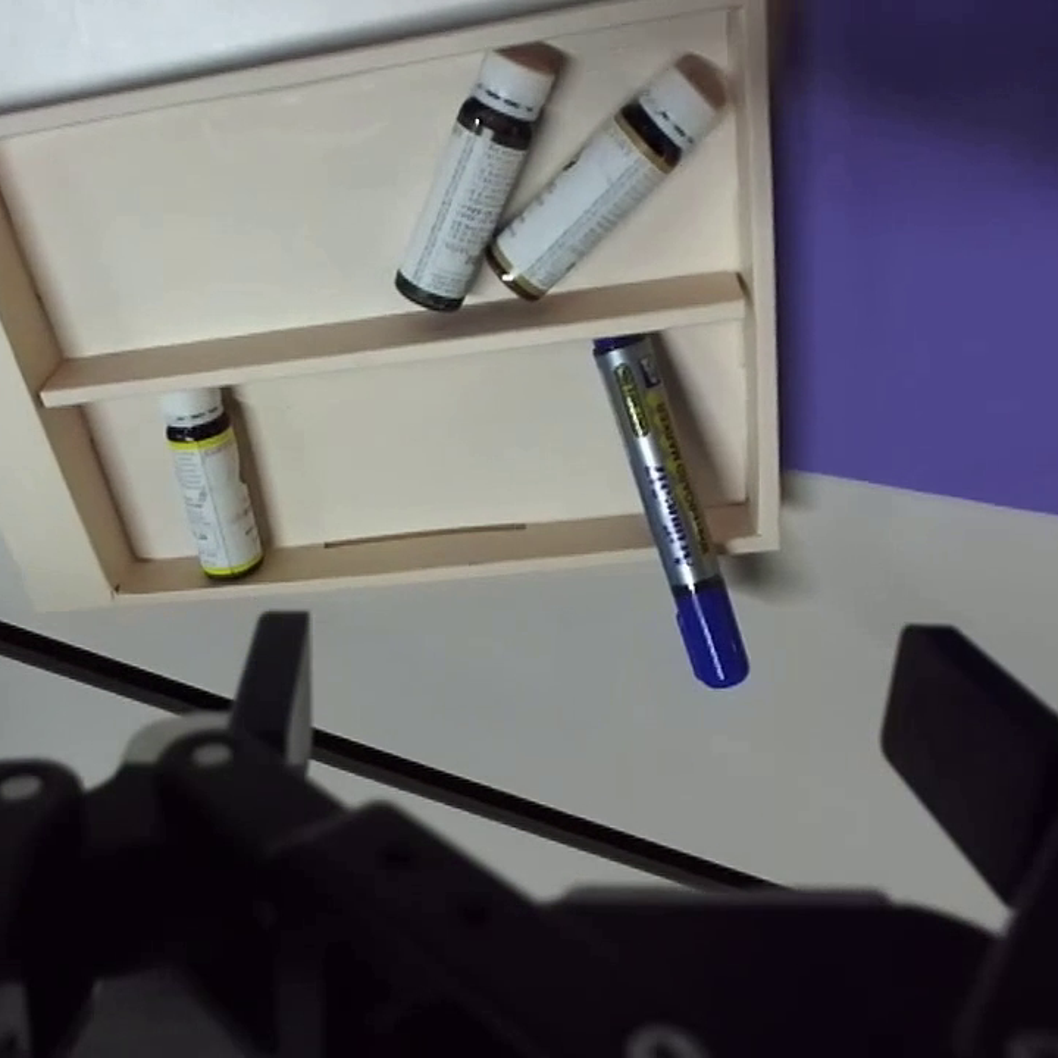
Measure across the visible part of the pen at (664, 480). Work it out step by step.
Physical size ≈ 12.3 cm
Edges: (622, 337), (727, 688)
Size in the image = √((727 - 622)² + (688 - 337)²) = 366 px
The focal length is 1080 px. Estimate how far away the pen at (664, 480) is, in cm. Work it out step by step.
Depth = focal length · physical size / size in the image = 1080 · 12.3 / 366 = 36.3 cm
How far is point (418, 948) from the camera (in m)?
0.08
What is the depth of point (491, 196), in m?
0.33
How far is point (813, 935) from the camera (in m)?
0.09
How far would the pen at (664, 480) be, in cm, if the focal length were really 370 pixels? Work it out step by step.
Depth = focal length · physical size / size in the image = 370 · 12.3 / 366 = 12.4 cm
